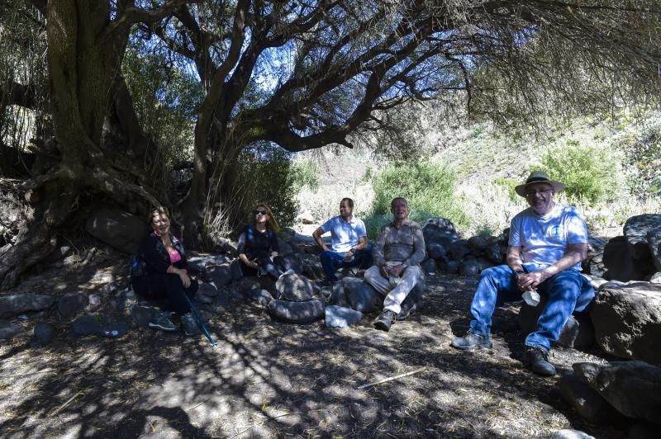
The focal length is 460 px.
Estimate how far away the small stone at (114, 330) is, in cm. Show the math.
Edge pixels: (101, 330), (127, 329)
Physical size ≈ 23.5 cm
Size in pixels = √((127 − 101)² + (330 − 329)²) = 26 px
Depth = focal length × physical size / size in pixels = 460 × 23.5 / 26 = 415.8 cm
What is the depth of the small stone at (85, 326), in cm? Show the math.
Edge pixels: (72, 325), (102, 325)
Physical size ≈ 27.5 cm
Size in pixels = 102 − 72 = 30 px
Depth = focal length × physical size / size in pixels = 460 × 27.5 / 30 = 421.7 cm
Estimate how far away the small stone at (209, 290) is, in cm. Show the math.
Edge pixels: (197, 290), (219, 290)
Physical size ≈ 24.2 cm
Size in pixels = 219 − 197 = 22 px
Depth = focal length × physical size / size in pixels = 460 × 24.2 / 22 = 506.0 cm
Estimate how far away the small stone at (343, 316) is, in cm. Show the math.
Edge pixels: (324, 314), (362, 317)
Physical size ≈ 36.9 cm
Size in pixels = √((362 − 324)² + (317 − 314)²) = 38 px
Depth = focal length × physical size / size in pixels = 460 × 36.9 / 38 = 446.7 cm
